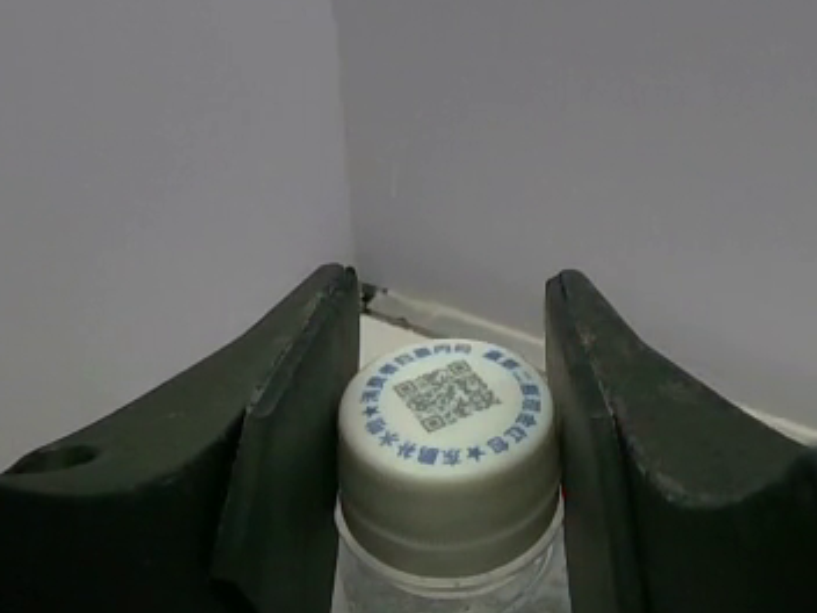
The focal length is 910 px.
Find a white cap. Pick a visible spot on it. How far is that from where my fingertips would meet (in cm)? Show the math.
Where the fingertips would meet: at (458, 288), depth ≈ 14.9 cm
White cap: at (449, 456), depth ≈ 11.1 cm
Forward = object depth - fingertip depth = 11.1 - 14.9 = -3.8 cm
Right of the fingertips ≈ 0.0 cm
Down from the fingertips ≈ 1.6 cm
Straight-line distance = √(forward² + right² + down²) = √((-3.8)² + 0.0² + 1.6²) = 4.1 cm
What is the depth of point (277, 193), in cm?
65.8
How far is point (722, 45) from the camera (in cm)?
55.4
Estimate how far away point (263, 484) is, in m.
0.084
